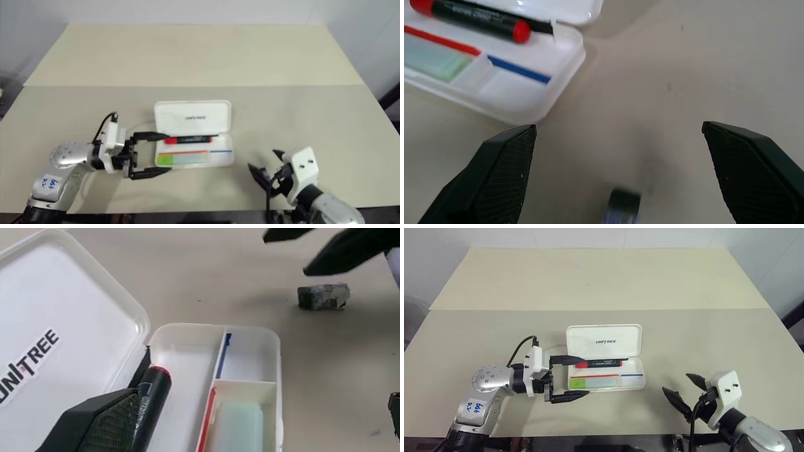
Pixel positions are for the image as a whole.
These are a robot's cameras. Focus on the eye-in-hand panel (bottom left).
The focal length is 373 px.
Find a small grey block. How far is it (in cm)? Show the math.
Pixel: (322, 296)
Endpoints: (297, 297), (349, 297)
Size in pixels = 349 - 297 = 52 px
True size ~ 4.1 cm
Distance from the camera = focal length * true size / size in pixels = 373 * 4.1 / 52 = 29.4 cm
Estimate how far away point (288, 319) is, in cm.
28.4
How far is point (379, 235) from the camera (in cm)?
23.1
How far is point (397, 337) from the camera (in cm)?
26.5
